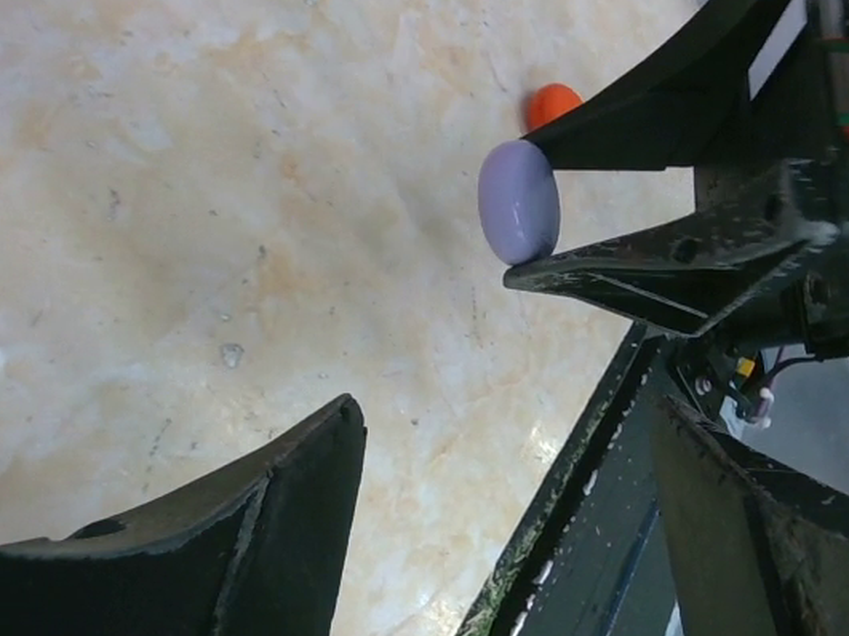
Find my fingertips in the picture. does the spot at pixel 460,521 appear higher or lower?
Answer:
Lower
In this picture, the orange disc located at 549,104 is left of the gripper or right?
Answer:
Right
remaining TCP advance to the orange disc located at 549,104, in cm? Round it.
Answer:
Approximately 27 cm
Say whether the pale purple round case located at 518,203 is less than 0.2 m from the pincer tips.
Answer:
Yes
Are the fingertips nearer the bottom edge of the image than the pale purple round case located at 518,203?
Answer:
Yes
